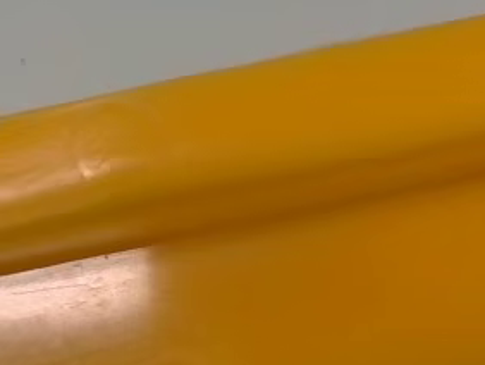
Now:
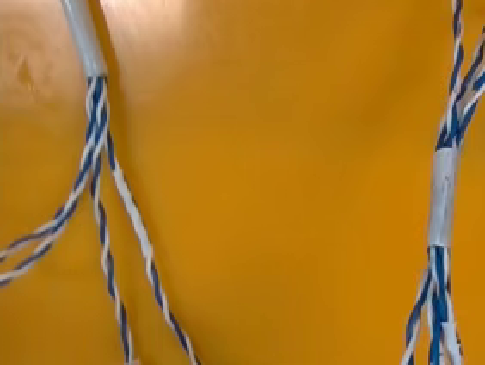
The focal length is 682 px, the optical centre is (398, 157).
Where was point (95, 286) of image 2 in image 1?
out of view
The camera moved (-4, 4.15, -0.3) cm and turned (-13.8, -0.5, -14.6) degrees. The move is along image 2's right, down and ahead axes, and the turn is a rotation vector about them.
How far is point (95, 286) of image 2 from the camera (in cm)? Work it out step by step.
Same point in image 1: out of view, so can't triangulate
Depth by eye ≈ 17.5 cm
